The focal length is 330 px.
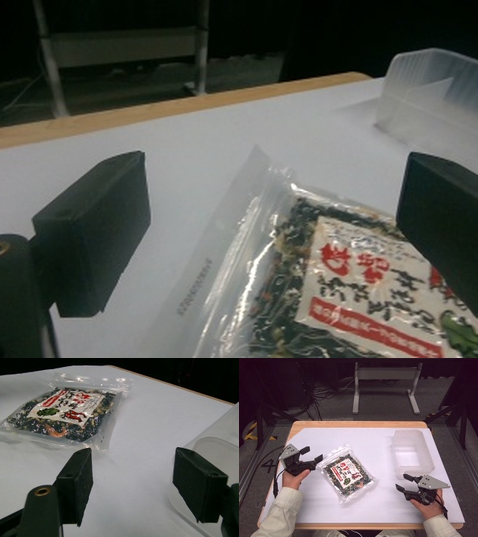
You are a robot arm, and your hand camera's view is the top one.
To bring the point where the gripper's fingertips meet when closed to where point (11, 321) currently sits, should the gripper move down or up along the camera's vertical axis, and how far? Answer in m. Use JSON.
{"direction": "down", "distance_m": 0.026}

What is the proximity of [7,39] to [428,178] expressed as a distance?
180.1cm

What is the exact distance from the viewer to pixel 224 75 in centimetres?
229.4

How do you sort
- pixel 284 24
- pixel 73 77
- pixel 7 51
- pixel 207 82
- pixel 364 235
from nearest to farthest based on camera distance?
pixel 364 235
pixel 7 51
pixel 73 77
pixel 207 82
pixel 284 24

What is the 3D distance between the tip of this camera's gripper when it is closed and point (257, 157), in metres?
0.239

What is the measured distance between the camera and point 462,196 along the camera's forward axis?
7.6 centimetres

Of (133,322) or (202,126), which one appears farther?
(202,126)

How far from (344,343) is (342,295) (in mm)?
29

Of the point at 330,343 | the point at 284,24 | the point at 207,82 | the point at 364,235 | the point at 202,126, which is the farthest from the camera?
the point at 284,24

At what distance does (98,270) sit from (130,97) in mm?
1948

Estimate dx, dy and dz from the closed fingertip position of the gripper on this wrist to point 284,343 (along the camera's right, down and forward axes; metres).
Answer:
(0.016, 0.095, 0.069)

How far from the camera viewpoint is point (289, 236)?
24.1 cm

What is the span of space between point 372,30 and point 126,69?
4.920ft

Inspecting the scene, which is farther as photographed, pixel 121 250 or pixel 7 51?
pixel 7 51

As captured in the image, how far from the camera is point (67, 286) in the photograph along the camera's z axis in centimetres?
7.0

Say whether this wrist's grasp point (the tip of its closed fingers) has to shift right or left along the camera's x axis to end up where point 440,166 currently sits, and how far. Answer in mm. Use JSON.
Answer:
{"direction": "right", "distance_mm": 46}

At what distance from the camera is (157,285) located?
21.2 centimetres

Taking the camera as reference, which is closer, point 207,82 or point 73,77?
point 73,77

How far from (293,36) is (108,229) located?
1.548 m

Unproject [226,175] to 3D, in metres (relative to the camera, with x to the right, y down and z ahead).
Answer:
(-0.012, -0.004, 0.314)

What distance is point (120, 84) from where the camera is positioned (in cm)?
199.3

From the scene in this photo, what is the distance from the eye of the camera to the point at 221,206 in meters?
0.277

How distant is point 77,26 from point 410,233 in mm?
2027

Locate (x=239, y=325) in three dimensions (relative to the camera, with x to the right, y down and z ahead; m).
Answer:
(0.001, 0.089, 0.196)

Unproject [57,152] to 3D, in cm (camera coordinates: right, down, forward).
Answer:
(-16.9, -2.4, 30.9)

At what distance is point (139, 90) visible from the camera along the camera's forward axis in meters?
1.953

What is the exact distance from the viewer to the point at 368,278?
214mm
